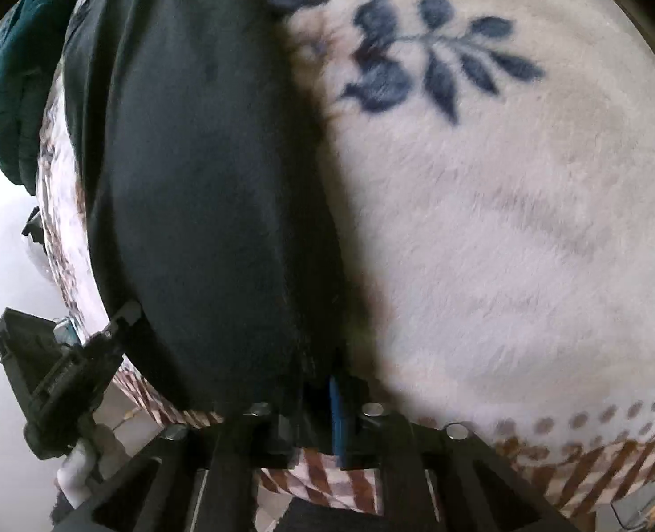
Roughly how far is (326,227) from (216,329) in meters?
0.090

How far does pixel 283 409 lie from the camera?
0.256 feet

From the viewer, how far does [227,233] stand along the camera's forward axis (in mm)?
117

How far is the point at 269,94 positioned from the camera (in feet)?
0.279

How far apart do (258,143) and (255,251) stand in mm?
45

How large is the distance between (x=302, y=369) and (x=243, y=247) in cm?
5.8

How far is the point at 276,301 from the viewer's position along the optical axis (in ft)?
0.383

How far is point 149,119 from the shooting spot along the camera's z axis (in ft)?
0.383

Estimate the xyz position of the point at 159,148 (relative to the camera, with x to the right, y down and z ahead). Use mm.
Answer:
(-91, -66, 119)

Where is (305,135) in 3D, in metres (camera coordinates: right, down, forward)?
(-0.008, -0.048, 0.092)

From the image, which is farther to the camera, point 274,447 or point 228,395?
point 228,395

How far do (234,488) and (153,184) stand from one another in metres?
0.153

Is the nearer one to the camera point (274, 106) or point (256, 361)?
point (274, 106)

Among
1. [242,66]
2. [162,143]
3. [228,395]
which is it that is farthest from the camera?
[228,395]

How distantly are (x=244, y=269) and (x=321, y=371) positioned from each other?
0.184 ft

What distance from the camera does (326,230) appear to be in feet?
0.328

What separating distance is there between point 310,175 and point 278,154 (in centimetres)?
1.4

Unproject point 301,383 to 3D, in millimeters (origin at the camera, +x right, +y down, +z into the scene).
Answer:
(-10, 44, 96)

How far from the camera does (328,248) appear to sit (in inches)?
3.98

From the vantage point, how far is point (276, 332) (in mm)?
123

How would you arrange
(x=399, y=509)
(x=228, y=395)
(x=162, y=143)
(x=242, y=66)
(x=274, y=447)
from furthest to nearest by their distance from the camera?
(x=228, y=395)
(x=162, y=143)
(x=242, y=66)
(x=274, y=447)
(x=399, y=509)

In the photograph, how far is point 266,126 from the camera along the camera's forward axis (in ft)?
0.289

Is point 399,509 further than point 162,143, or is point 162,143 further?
point 162,143
